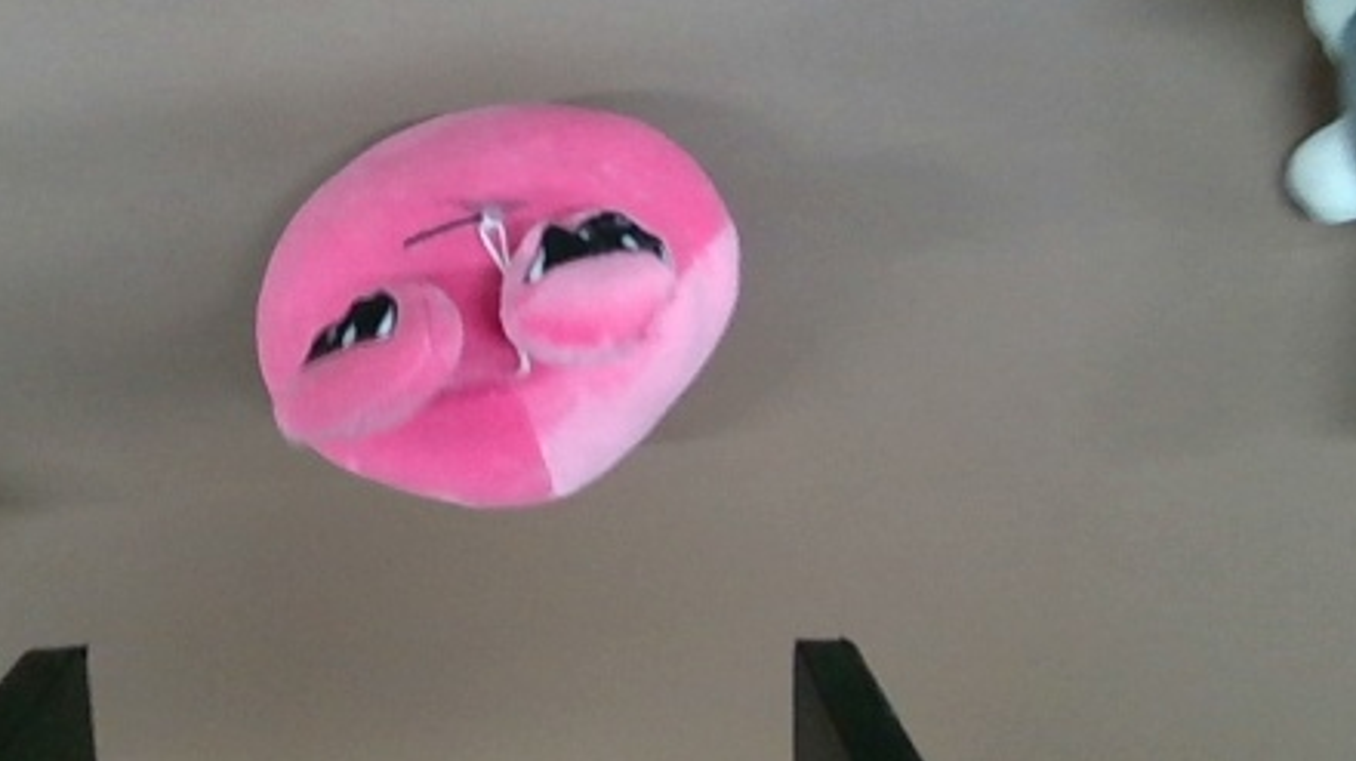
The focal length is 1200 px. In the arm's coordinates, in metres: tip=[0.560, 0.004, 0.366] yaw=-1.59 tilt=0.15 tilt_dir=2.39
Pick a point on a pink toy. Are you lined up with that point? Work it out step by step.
Pink toy: at (500, 294)
Going straight down, the gripper lands at: (547, 285)
Error right in the image ≈ -0.016 m
Error up in the image ≈ -0.008 m
Image right, in the arm's axes = (cos(yaw), sin(yaw)) = (cos(-1.59), sin(-1.59)) = (-0.019, -1.000)
Image up, in the arm's axes = (-sin(yaw), cos(yaw)) = (1.000, -0.019)
Move = error right × image right + error up × image up = -0.016 × (-0.019, -1.000) + (-0.008) × (1.000, -0.019) = (-0.008, 0.016) m
Target = tip + move = (0.560, 0.004) + (-0.008, 0.016) = (0.552, 0.020) m
Length of the move = √((-0.008)² + 0.016²) = 0.018 m
Lined up (within 0.02 m)? 0.018 < 0.02, so yes
